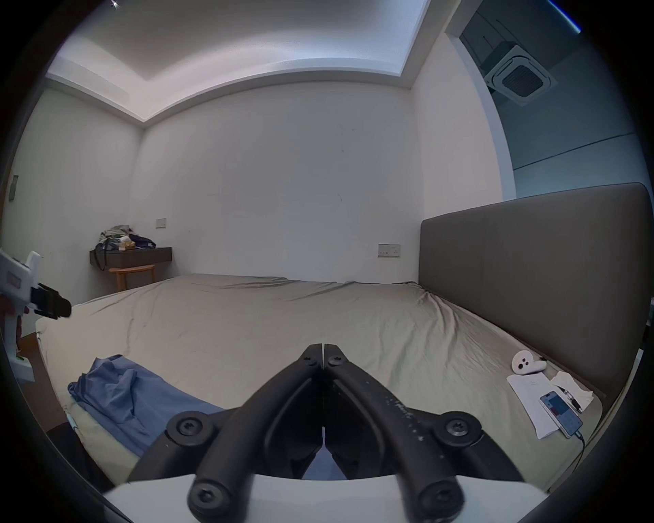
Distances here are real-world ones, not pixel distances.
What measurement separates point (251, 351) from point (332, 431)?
19.20 inches

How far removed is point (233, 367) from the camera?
400 millimetres

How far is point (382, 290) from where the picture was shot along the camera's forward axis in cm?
124.7

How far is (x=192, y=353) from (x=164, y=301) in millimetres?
578

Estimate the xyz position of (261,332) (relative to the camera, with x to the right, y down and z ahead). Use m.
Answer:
(-0.222, 0.239, 0.603)

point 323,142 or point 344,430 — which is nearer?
point 344,430

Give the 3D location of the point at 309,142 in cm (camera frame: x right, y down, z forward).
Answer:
(-14.5, -97.4, 138.4)

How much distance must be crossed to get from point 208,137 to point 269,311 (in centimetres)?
178.4

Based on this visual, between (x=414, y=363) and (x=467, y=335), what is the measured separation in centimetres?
28.9

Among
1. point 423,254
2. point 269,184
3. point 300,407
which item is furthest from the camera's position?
point 269,184

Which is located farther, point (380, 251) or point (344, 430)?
point (380, 251)

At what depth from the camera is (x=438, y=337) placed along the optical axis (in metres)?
0.565

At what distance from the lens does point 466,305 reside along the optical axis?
2.547 ft

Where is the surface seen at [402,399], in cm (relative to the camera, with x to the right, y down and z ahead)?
(15.5, 28.4, 31.3)

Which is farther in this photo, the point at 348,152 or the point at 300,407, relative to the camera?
the point at 348,152

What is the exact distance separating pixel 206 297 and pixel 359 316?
808mm

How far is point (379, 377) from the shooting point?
397 millimetres

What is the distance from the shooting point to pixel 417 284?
141.5 centimetres

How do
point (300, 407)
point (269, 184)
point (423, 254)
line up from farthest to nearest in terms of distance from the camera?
point (269, 184) → point (423, 254) → point (300, 407)

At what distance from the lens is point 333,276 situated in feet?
4.883

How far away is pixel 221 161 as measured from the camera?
4.653 ft

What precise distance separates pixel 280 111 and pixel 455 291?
75.79 inches

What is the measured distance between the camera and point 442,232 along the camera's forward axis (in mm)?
1037
